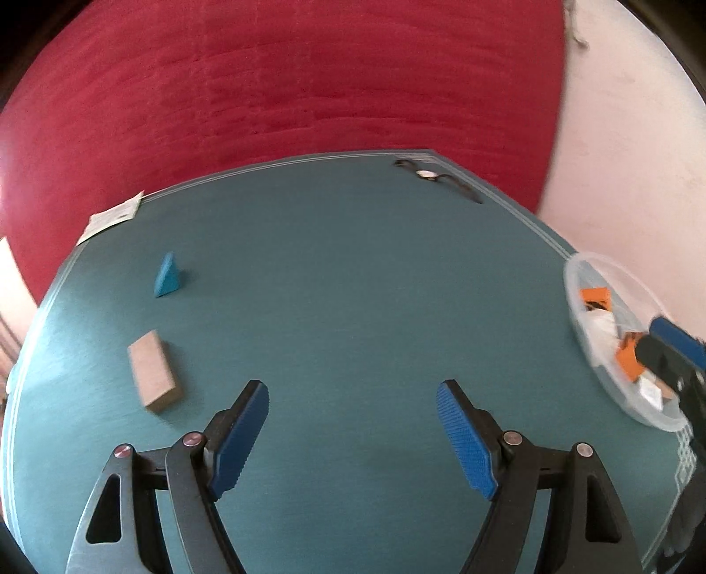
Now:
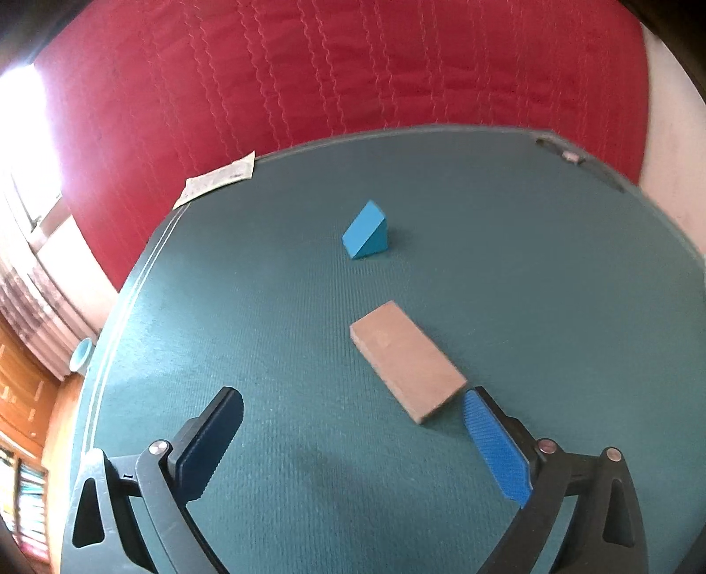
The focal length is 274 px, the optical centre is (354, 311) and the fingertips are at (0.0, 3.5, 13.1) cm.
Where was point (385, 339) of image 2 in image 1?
[140, 357]
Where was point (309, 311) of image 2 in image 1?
[121, 337]
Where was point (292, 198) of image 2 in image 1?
[146, 243]
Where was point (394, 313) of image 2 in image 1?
[149, 339]
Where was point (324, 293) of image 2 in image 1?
[132, 324]
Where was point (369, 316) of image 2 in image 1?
[137, 341]
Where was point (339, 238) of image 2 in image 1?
[154, 279]
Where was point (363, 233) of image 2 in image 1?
[160, 278]
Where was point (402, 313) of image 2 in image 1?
[154, 339]
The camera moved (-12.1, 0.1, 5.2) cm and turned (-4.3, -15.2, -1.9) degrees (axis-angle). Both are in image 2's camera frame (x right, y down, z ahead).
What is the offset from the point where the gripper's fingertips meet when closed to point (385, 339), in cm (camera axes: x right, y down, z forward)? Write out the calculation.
In image 1: (140, 357)
Lens distortion: too large to triangulate
Estimated depth ≈ 13.0 cm
Right of the camera = (x − centre x) × depth / focal length = (385 − 354) × 13.0 / 274 = 1.5 cm
Down from the camera = (y − centre y) × depth / focal length = (339 − 311) × 13.0 / 274 = 1.3 cm
Offset = (right, down, depth) − fingertips = (1.5, 1.3, 13.0) − (0.0, 3.5, 13.1) = (1.5, -2.2, -0.1) cm
Would closing now pinch that exact spot? no
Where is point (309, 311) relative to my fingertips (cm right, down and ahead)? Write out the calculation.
In image 1: (121, 337)
Lens distortion: too large to triangulate
Estimated depth ≈ 16.8 cm
Right of the camera = (x − centre x) × depth / focal length = (309 − 354) × 16.8 / 274 = -2.8 cm
Down from the camera = (y − centre y) × depth / focal length = (311 − 311) × 16.8 / 274 = 0.0 cm
Offset = (right, down, depth) − fingertips = (-2.8, 0.0, 16.8) − (0.0, 3.5, 13.1) = (-2.8, -3.5, 3.7) cm
Would closing now pinch that exact spot? no
